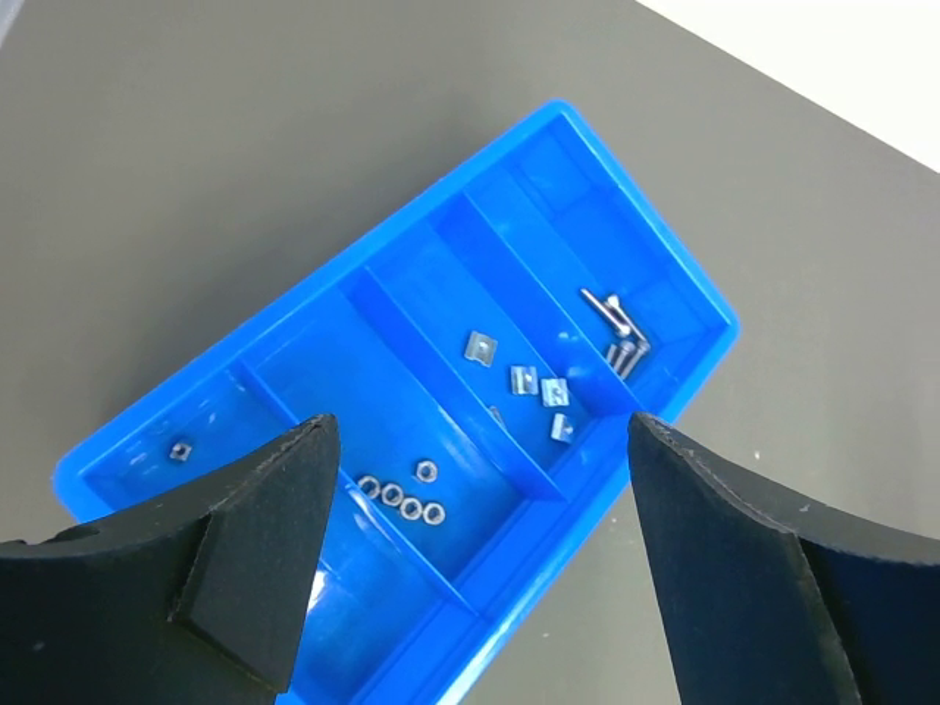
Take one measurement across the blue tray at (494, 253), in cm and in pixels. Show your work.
Actual span ≈ 19.6 cm
Opposite edges: (302, 281), (539, 593)
Span in pixels = √((539 - 302)² + (593 - 281)²) = 392 px
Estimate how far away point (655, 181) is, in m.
0.50
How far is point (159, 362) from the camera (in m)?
0.32
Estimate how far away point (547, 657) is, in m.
0.38
